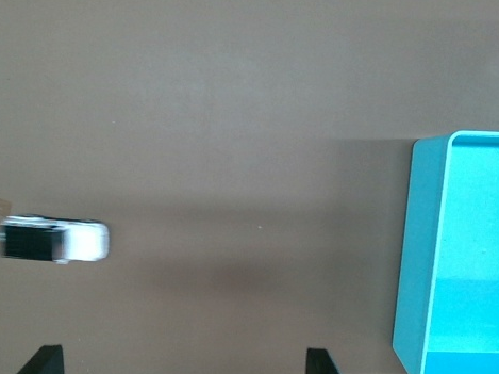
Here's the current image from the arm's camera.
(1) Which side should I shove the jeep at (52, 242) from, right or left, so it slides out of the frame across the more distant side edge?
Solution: left
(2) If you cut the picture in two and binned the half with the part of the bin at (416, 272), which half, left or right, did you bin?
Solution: right
